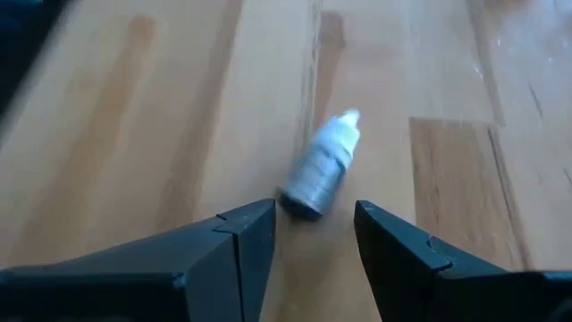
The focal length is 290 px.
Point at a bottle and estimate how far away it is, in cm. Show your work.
Location: (323, 167)
Opposite edges: (304, 151), (345, 173)
Size in pixels = sqrt((345 - 304)^2 + (173 - 151)^2) = 47 px
Actual size ≈ 1.8 cm
Distance from the camera = focal length * actual size / size in pixels = 290 * 1.8 / 47 = 11.1 cm
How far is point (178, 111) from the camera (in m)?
0.136
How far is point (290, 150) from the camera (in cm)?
12.8
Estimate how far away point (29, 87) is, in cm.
14.1
